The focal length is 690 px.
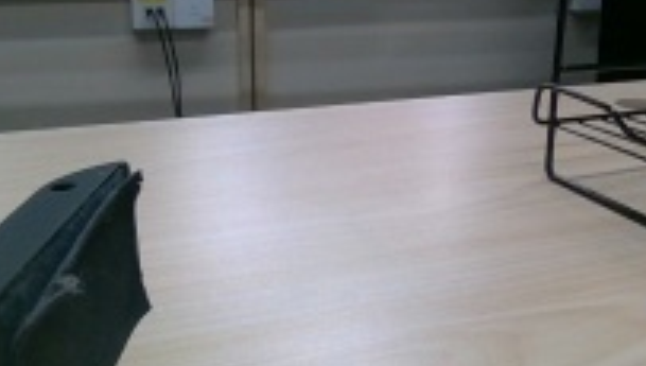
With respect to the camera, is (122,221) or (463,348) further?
(463,348)

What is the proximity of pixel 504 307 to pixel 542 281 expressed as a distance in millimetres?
30

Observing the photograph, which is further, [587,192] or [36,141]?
[36,141]

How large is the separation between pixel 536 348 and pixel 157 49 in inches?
46.71

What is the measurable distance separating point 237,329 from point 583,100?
38.7cm

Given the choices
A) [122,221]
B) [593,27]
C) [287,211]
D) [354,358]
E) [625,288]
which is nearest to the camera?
[122,221]

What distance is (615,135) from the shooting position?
19.16 inches

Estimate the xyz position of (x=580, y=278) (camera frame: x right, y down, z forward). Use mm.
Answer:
(107, 39, 286)

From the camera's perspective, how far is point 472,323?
254mm

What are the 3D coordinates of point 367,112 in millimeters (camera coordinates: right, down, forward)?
(35, -55, 535)

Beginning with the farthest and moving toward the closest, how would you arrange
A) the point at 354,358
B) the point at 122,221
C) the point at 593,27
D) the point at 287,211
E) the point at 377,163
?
1. the point at 593,27
2. the point at 377,163
3. the point at 287,211
4. the point at 354,358
5. the point at 122,221

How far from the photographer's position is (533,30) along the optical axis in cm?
139.3

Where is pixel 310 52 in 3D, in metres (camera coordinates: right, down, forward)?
(-0.025, -0.255, 1.341)

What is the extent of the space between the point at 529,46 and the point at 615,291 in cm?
121.2

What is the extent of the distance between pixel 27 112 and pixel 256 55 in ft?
1.435

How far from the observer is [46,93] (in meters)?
1.279

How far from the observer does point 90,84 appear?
130.1 cm

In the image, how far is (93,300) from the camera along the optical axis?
0.078 meters

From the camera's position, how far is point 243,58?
1.365 meters

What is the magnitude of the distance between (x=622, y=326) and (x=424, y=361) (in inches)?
3.07

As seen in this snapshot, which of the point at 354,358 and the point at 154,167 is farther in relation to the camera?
the point at 154,167

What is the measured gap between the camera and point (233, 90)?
54.35 inches

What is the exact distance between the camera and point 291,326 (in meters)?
0.252
